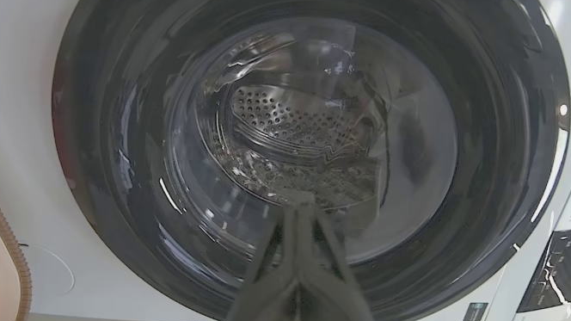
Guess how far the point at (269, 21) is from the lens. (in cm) 35.1
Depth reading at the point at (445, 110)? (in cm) 38.1
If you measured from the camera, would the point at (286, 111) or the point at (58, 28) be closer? point at (58, 28)
